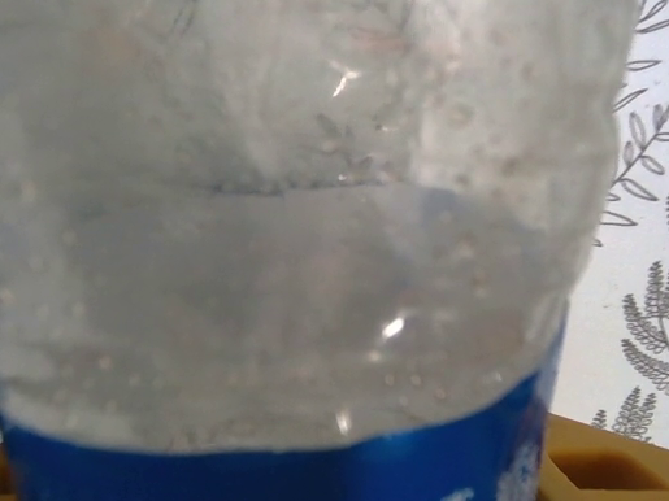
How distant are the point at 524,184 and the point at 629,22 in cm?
2.8

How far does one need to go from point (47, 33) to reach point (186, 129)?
24 mm

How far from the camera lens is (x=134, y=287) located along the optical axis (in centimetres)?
7.4

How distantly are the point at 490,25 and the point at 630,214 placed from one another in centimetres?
4.1

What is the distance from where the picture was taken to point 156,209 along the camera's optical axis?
0.077m

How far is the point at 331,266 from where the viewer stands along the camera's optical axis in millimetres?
81

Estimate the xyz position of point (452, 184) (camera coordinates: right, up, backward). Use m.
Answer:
(0.019, 0.011, -0.083)

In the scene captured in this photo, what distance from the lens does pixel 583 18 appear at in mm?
76

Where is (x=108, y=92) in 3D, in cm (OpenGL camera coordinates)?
(-3.4, 2.3, -7.3)

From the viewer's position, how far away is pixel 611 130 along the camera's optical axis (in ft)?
0.274

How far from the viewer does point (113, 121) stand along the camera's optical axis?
0.074m

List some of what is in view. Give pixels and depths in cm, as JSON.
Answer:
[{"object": "blue-labelled bottle", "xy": [270, 247], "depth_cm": 7.9}]

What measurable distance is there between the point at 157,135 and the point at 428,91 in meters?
0.041

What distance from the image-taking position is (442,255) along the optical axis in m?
0.085

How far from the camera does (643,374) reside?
0.336 ft
